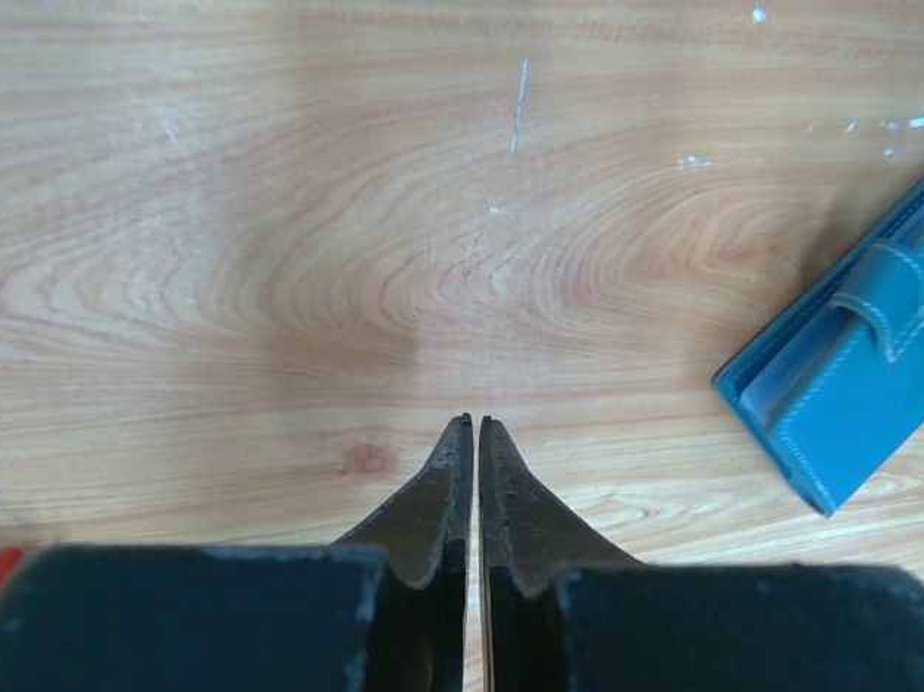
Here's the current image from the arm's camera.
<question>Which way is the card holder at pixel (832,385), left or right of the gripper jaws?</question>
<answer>Right</answer>
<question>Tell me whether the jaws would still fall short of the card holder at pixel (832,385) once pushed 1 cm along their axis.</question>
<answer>Yes</answer>
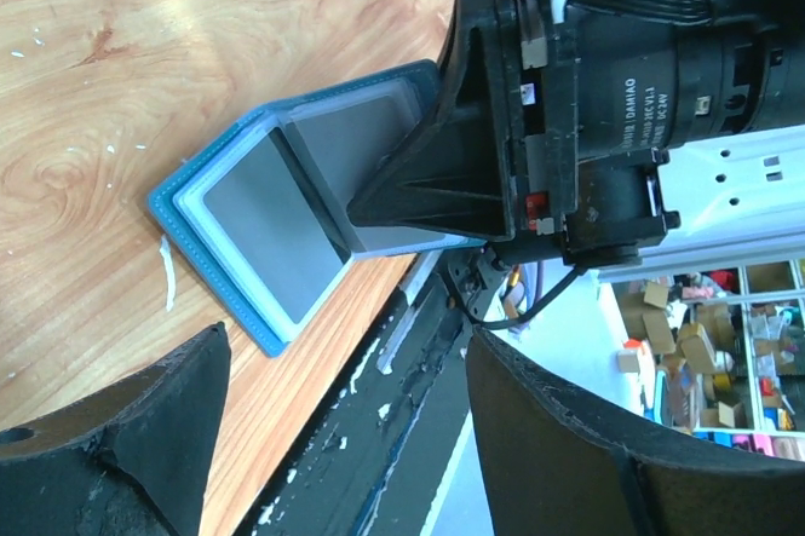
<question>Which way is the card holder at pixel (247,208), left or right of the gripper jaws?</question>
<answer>Left</answer>
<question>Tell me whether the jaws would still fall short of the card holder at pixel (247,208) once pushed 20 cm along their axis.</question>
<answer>No</answer>
